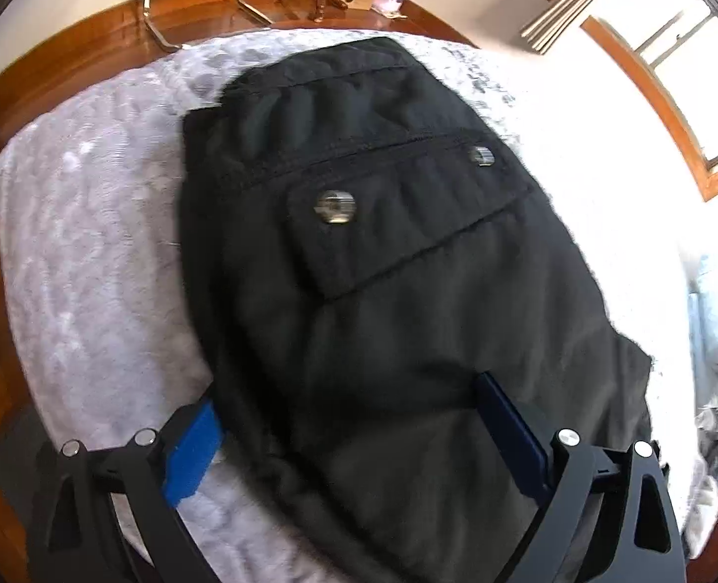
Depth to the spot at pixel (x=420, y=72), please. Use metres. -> 0.145 m.
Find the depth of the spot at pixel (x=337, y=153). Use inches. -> 4.3 in.
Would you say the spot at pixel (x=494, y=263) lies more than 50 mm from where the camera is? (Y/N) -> Y.
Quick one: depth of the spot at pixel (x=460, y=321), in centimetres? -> 10.8 cm.
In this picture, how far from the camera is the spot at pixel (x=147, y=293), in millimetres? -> 104 mm.
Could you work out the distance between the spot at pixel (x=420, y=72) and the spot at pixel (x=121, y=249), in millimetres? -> 185 mm.
